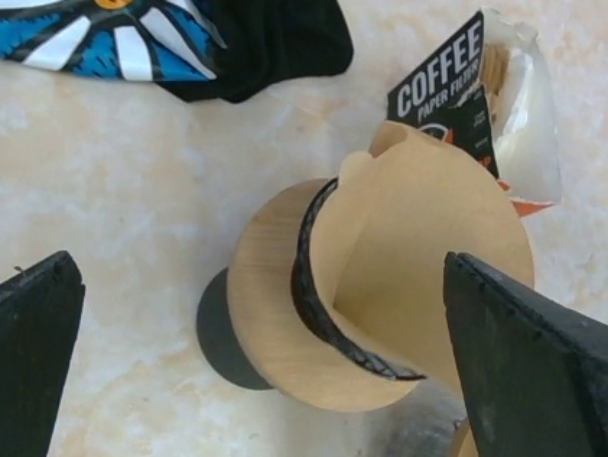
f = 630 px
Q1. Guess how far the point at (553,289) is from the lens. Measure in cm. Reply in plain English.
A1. The point at (553,289) is at a depth of 56.7 centimeters.

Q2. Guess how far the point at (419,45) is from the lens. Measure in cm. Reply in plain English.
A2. The point at (419,45) is at a depth of 58.7 centimeters.

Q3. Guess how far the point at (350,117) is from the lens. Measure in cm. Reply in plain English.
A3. The point at (350,117) is at a depth of 53.4 centimeters.

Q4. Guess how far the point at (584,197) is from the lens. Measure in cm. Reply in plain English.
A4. The point at (584,197) is at a depth of 61.3 centimeters.

